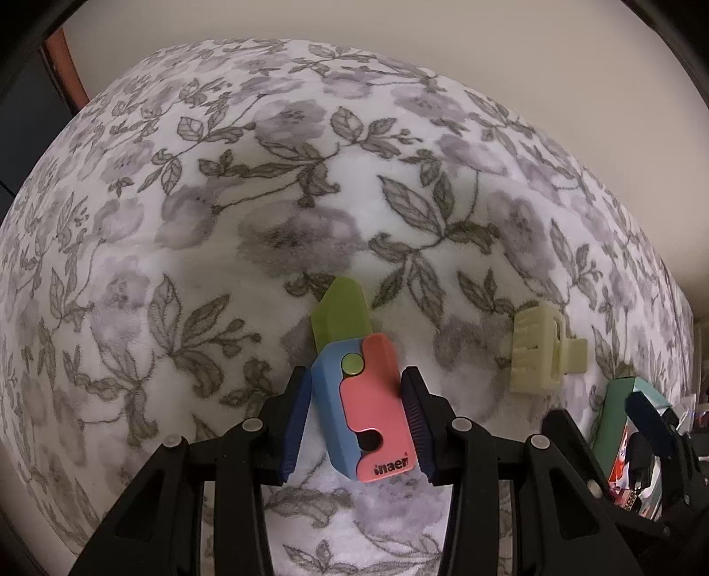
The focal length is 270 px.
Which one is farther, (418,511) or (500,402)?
(500,402)

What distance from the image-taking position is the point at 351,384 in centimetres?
11.7

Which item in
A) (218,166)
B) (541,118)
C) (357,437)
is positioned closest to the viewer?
(357,437)

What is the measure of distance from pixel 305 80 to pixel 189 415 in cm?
30.3

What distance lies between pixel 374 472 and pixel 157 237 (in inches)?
7.56

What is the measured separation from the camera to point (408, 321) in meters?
0.148

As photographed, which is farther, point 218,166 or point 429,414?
point 218,166

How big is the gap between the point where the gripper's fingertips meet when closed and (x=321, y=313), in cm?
3.4

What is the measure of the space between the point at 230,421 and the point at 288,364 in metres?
0.045

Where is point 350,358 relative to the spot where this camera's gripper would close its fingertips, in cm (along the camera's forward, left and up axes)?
(-1.0, 0.1, 1.1)

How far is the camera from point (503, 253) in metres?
0.166

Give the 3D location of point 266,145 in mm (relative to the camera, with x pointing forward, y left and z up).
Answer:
(173, 66, 121)

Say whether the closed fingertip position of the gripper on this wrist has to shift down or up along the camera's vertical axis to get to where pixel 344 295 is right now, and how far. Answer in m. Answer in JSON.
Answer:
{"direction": "up", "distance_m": 0.039}

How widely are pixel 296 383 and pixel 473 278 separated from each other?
12.2cm

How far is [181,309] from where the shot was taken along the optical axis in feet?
0.448

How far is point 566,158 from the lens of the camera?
21.6 cm

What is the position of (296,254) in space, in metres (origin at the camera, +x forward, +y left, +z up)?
(0.152, 0.033, 0.028)

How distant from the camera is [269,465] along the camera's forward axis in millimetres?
66

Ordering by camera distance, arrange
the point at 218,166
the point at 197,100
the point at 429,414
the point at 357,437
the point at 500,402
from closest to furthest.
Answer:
1. the point at 429,414
2. the point at 357,437
3. the point at 500,402
4. the point at 218,166
5. the point at 197,100

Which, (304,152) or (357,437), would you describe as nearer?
(357,437)

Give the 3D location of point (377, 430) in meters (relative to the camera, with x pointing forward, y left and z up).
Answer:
(0.113, -0.011, -0.057)

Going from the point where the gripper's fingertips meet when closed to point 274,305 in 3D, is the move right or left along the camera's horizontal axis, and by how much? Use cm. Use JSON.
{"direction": "left", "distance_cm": 4.3}

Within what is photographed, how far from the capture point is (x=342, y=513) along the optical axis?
0.116 meters

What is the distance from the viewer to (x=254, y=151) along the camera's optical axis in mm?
171

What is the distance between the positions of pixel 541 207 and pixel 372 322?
0.183 metres

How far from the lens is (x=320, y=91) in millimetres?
198

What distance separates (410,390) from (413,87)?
28.5cm
